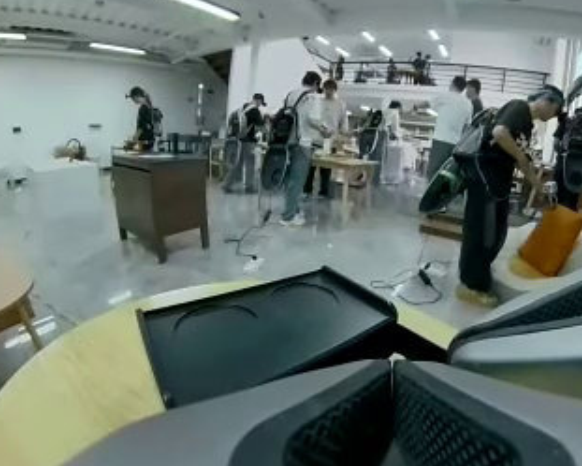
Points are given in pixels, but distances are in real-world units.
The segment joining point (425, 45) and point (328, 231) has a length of 3.63 meters.
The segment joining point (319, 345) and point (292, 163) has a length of 2.77 meters.
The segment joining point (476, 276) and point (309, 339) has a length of 1.79 meters.
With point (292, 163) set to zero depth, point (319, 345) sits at -2.64 meters.
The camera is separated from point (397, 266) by 2.21 meters.
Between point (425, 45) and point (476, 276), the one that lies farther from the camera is point (425, 45).
